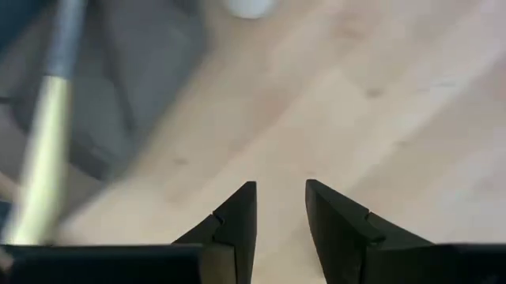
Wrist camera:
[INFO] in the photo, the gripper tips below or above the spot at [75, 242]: Above.
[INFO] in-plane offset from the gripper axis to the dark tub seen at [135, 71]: 11 centimetres left / 4 centimetres up.
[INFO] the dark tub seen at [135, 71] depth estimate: 22 centimetres.
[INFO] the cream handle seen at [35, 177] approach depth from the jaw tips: 11 centimetres.
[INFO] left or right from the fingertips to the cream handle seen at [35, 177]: Left.
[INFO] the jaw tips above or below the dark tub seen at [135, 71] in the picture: Below.
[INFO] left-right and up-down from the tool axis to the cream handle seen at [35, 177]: 21 centimetres left / 5 centimetres down.
